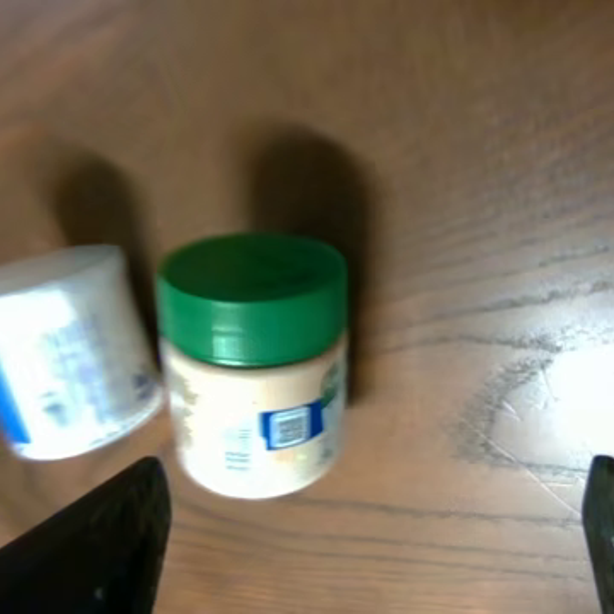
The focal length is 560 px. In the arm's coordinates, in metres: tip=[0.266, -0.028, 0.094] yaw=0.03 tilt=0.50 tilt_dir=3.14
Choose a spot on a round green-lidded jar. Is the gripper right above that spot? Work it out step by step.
Round green-lidded jar: at (251, 283)
Where the gripper would land: (530, 294)
Error right in the image: about -0.080 m
Error up in the image: about 0.004 m
Image right, in the arm's axes = (cos(yaw), sin(yaw)) = (cos(0.03), sin(0.03)) = (1.000, 0.030)
Image up, in the arm's axes = (-sin(yaw), cos(yaw)) = (-0.030, 1.000)
Move = error right * image right + error up * image up = -0.080 * (1.000, 0.030) + 0.004 * (-0.030, 1.000) = (-0.080, 0.002) m
Goal = tip + move = (0.266, -0.028) + (-0.080, 0.002) = (0.186, -0.026) m
Distance to move = sqrt((-0.080)^2 + 0.002^2) = 0.080 m
Lined up (within 0.02 m)? 0.080 >= 0.02, so no
